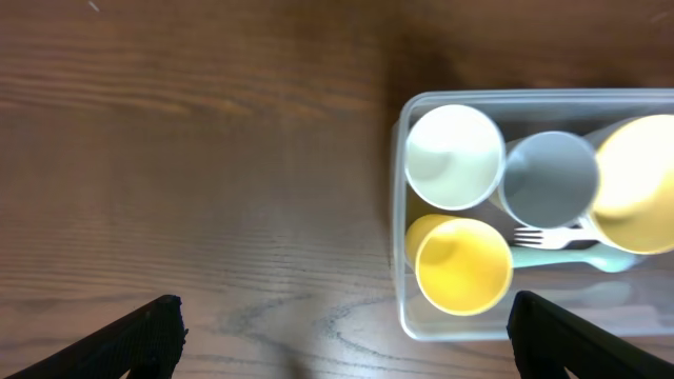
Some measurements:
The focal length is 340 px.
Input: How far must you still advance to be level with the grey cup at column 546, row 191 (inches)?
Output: 7 inches
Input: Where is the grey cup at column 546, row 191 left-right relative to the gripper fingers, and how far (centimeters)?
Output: Right by 17 centimeters
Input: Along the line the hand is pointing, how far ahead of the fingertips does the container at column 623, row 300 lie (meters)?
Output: 0.21 meters
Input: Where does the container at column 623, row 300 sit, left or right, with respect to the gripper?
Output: Right
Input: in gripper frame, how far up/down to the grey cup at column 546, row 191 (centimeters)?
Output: Down by 5 centimeters
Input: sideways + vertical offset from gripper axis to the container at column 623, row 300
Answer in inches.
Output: Right by 12 inches; down by 8 inches
